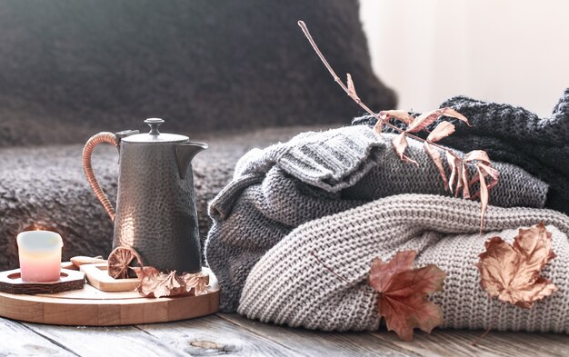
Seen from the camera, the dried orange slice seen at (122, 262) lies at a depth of 1.75 metres.
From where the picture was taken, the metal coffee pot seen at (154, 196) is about 1.73 metres away.
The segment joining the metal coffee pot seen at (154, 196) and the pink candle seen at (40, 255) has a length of 0.17 metres.
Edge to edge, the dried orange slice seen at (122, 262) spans 0.05 metres.
